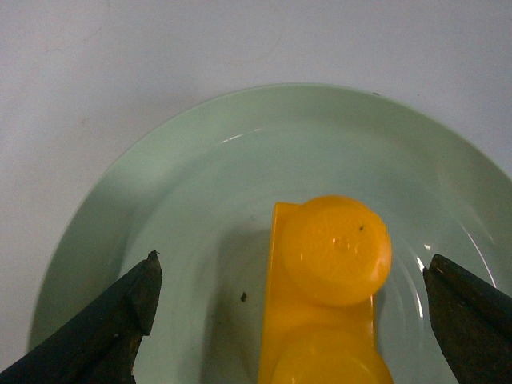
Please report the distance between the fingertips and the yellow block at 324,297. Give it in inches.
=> 1.0 in
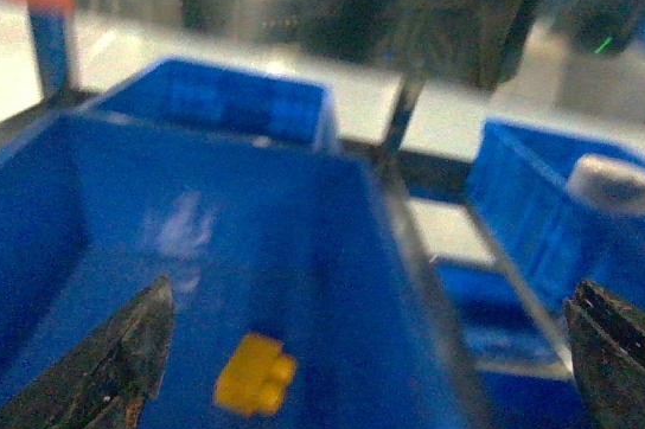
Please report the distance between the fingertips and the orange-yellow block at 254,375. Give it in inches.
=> 14.5 in
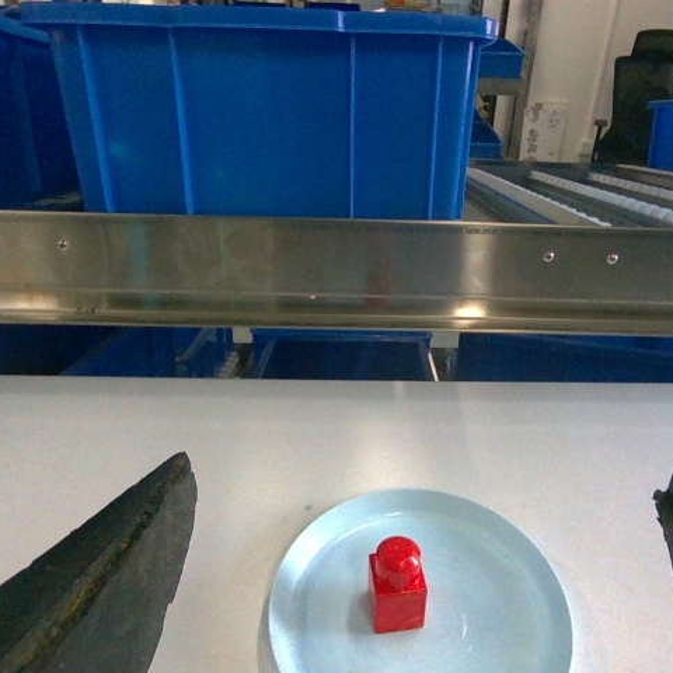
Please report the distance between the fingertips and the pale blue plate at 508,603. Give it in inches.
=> 11.8 in
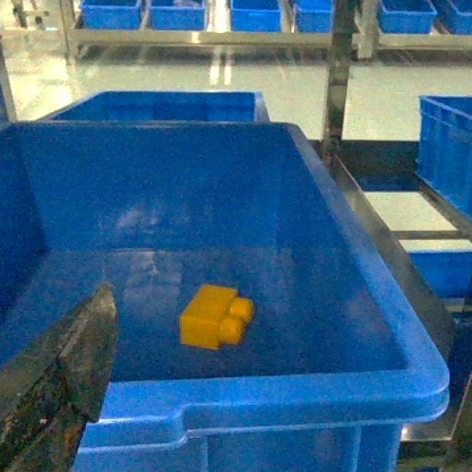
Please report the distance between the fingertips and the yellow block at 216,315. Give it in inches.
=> 16.7 in
